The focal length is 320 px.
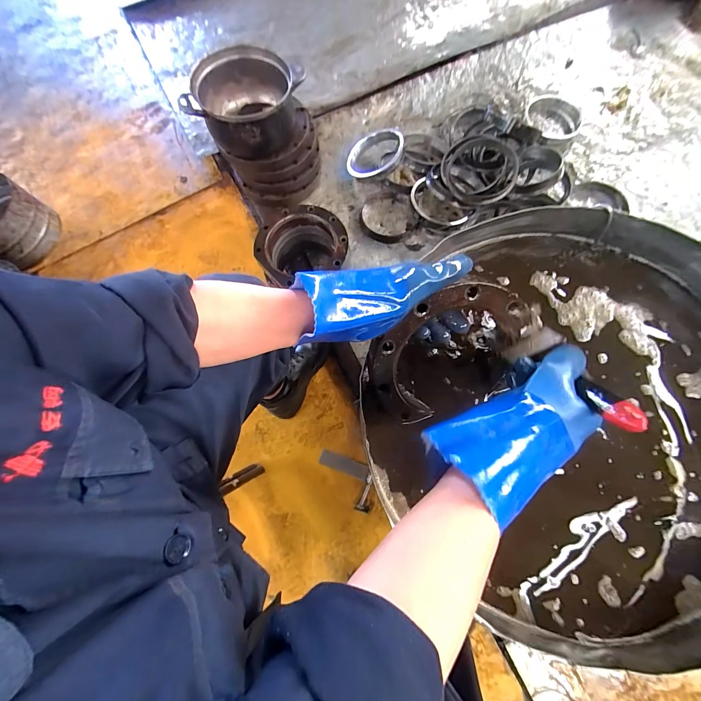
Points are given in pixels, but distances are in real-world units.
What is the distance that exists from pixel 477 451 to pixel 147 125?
4.834 ft

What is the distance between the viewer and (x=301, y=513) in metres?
0.76

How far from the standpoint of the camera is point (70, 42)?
4.323ft

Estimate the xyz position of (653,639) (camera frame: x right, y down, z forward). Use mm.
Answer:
(356, 340, 378)

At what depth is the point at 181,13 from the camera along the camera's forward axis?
1.28m

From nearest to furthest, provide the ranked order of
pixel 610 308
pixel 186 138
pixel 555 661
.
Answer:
pixel 610 308, pixel 555 661, pixel 186 138

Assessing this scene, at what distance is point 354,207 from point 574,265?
630 mm

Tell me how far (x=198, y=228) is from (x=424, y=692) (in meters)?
1.13

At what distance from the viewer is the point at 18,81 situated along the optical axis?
128.9 centimetres

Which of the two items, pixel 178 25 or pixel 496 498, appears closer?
pixel 496 498

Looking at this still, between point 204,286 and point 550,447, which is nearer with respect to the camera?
point 550,447

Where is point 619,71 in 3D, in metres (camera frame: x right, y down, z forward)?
(0.859, -0.890, 1.027)

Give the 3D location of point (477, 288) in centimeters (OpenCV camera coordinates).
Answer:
(15.1, -7.4, 38.4)

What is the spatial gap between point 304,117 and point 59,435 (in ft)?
3.09

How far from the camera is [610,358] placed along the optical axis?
477 mm

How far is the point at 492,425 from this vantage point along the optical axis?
299mm

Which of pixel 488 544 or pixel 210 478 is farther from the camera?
pixel 210 478

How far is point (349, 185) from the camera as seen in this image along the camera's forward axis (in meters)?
0.98

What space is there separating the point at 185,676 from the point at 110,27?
211.2cm

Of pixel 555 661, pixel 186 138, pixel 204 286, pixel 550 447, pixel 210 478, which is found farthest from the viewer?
pixel 186 138

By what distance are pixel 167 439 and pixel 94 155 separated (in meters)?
1.26

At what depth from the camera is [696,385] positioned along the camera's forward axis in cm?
46.0

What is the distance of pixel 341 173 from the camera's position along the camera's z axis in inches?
39.18
